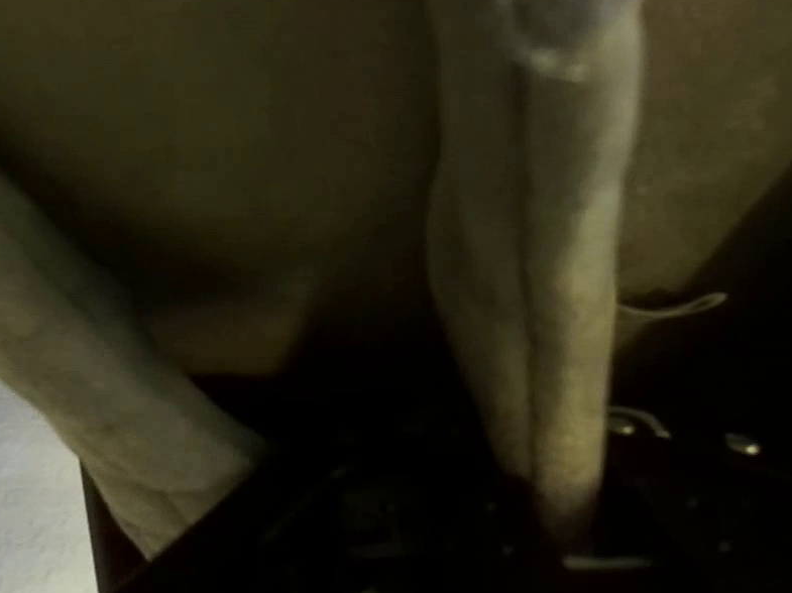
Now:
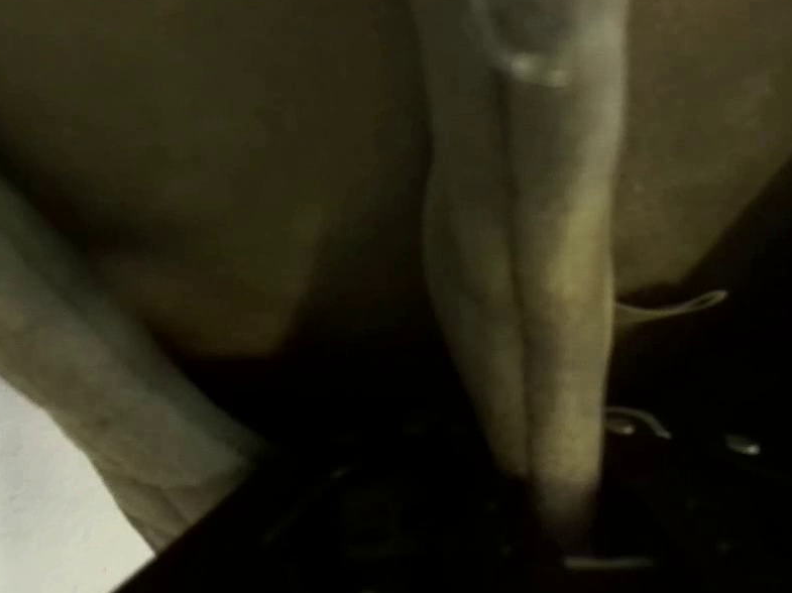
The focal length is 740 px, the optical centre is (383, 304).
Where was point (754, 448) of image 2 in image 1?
on the gripper
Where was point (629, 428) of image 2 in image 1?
on the gripper
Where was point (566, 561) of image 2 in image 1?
on the gripper
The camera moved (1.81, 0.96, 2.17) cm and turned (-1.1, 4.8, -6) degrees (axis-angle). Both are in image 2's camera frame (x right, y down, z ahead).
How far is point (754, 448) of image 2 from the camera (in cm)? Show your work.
Same point in image 1: it moves with the camera, so can't triangulate
Depth ≈ 11.8 cm
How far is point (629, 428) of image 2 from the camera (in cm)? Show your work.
Same point in image 1: it moves with the camera, so can't triangulate
Depth ≈ 12.7 cm
